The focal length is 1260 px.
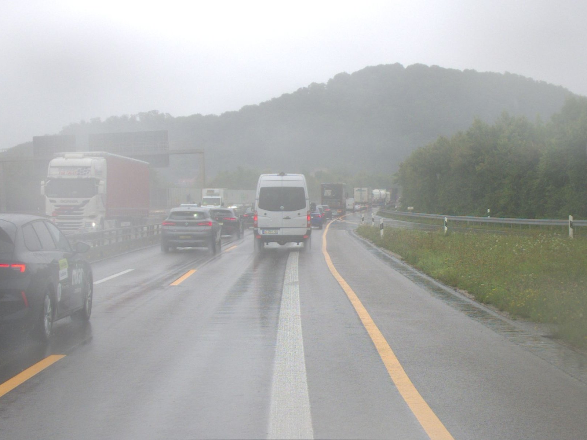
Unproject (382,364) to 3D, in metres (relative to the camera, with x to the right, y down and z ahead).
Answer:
(0.88, 1.41, 12.35)

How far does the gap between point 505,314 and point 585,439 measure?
1073 centimetres

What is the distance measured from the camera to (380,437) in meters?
8.48

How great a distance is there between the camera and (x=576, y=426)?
8.99 meters

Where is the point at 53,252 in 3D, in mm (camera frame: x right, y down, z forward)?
(-2462, 332, 12883)

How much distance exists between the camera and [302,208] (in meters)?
41.7

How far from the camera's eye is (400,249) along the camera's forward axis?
146ft

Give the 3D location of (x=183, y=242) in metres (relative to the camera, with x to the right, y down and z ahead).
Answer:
(-3.59, 0.73, 40.87)

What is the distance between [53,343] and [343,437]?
5.13 metres

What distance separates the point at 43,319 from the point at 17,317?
0.88ft

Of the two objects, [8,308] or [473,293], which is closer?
[8,308]

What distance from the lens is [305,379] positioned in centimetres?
1124

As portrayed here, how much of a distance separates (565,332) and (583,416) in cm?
589

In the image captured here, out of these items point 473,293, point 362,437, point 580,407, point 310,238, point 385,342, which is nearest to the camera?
point 362,437

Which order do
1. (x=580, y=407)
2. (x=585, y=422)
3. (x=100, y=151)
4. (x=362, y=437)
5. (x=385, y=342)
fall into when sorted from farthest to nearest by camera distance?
(x=100, y=151) > (x=385, y=342) > (x=580, y=407) > (x=585, y=422) > (x=362, y=437)

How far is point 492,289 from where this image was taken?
22411 mm

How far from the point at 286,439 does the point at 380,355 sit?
513 cm

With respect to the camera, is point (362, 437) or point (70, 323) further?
point (70, 323)

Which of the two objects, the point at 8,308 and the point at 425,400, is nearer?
the point at 425,400

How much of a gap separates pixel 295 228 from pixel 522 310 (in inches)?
925

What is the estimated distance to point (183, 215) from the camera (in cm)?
4048

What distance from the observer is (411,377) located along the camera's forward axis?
11374 millimetres

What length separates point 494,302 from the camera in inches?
835
